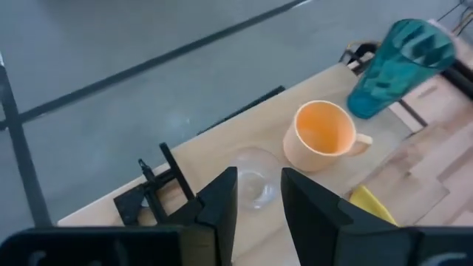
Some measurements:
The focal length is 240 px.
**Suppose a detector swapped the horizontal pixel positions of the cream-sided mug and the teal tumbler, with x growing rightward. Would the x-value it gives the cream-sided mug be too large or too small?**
Too large

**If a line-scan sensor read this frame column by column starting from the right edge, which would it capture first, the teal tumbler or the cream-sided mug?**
The teal tumbler

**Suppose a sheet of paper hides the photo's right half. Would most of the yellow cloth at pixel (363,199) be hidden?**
Yes

